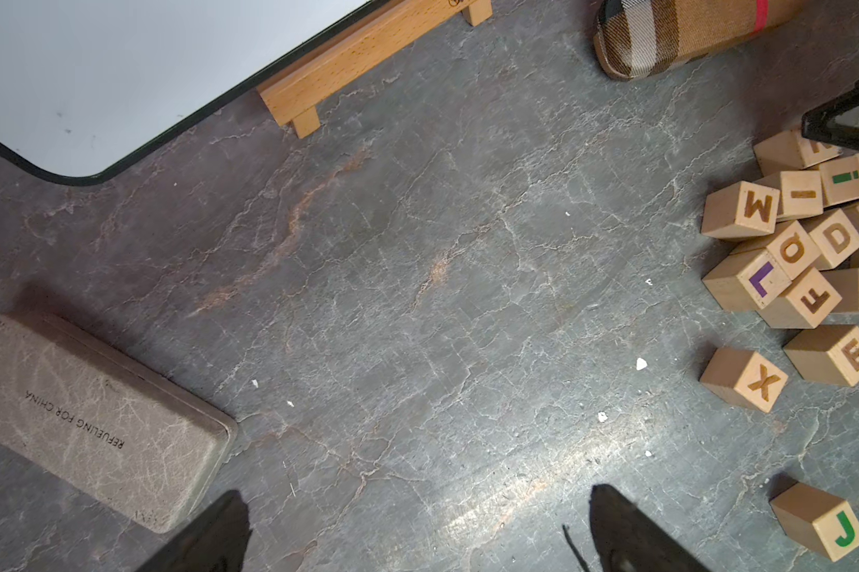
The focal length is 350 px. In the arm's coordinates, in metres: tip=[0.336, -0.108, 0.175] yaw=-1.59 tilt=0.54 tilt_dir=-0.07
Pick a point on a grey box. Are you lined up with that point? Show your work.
Grey box: pixel (48, 390)
Spot straight below the gripper: (411, 395)
Gap right in the picture ≈ -0.228 m
Gap up in the picture ≈ 0.010 m
Picture right, in the arm's axes = (cos(yaw), sin(yaw)) = (cos(-1.59), sin(-1.59)) = (-0.019, -1.000)
Picture up, in the arm's axes = (-sin(yaw), cos(yaw)) = (1.000, -0.019)
Move = gap right × picture right + gap up × picture up = -0.228 × (-0.019, -1.000) + 0.010 × (1.000, -0.019) = (0.014, 0.228) m
Target = tip + move = (0.336, -0.108) + (0.014, 0.228) = (0.350, 0.120) m
Distance to move = √(0.014² + 0.228²) = 0.228 m
Lined up (within 0.02 m)? 0.228 ≥ 0.02, so no
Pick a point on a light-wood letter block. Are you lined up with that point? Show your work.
Light-wood letter block: pixel (741, 207)
Spot straight below the gripper: (411, 395)
Gap right in the picture ≈ 0.234 m
Gap up in the picture ≈ 0.127 m
Picture right, in the arm's axes = (cos(yaw), sin(yaw)) = (cos(-1.59), sin(-1.59)) = (-0.019, -1.000)
Picture up, in the arm's axes = (-sin(yaw), cos(yaw)) = (1.000, -0.019)
Move = gap right × picture right + gap up × picture up = 0.234 × (-0.019, -1.000) + 0.127 × (1.000, -0.019) = (0.123, -0.236) m
Target = tip + move = (0.336, -0.108) + (0.123, -0.236) = (0.459, -0.344) m
Distance to move = √(0.123² + (-0.236)²) = 0.266 m
Lined up (within 0.02 m)? 0.266 ≥ 0.02, so no
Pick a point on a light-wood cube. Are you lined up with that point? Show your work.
Light-wood cube: pixel (741, 377)
Spot straight below the gripper: (411, 395)
Gap right in the picture ≈ 0.229 m
Gap up in the picture ≈ 0.014 m
Picture right, in the arm's axes = (cos(yaw), sin(yaw)) = (cos(-1.59), sin(-1.59)) = (-0.019, -1.000)
Picture up, in the arm's axes = (-sin(yaw), cos(yaw)) = (1.000, -0.019)
Move = gap right × picture right + gap up × picture up = 0.229 × (-0.019, -1.000) + 0.014 × (1.000, -0.019) = (0.010, -0.229) m
Target = tip + move = (0.336, -0.108) + (0.010, -0.229) = (0.346, -0.337) m
Distance to move = √(0.010² + (-0.229)²) = 0.229 m
Lined up (within 0.02 m)? 0.229 ≥ 0.02, so no
